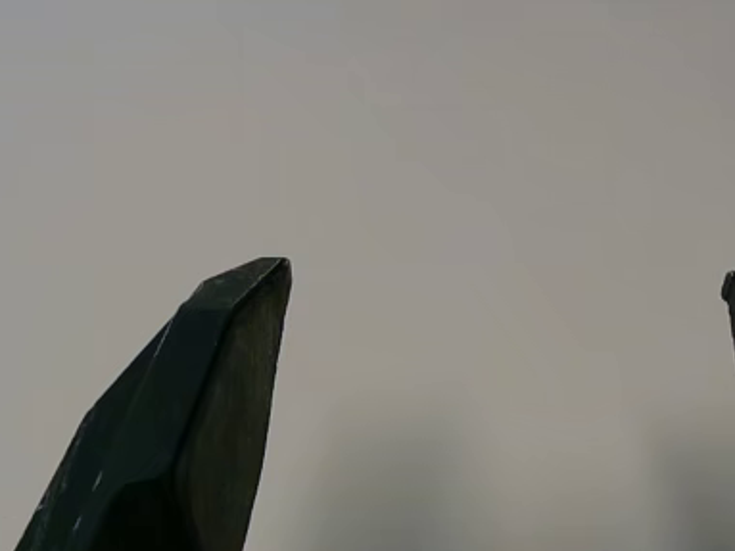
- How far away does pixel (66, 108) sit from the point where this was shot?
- Estimated at 11.5 inches.
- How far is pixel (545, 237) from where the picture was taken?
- It's 9.0 inches away.
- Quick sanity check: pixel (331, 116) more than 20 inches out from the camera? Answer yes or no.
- no
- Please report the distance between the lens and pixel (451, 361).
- It's about 7.7 inches away.
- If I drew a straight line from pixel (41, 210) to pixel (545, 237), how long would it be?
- approx 6.3 inches
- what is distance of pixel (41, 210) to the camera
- 9.9 inches or so.
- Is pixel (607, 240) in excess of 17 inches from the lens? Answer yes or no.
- no
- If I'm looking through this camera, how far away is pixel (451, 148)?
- Close to 10.4 inches.
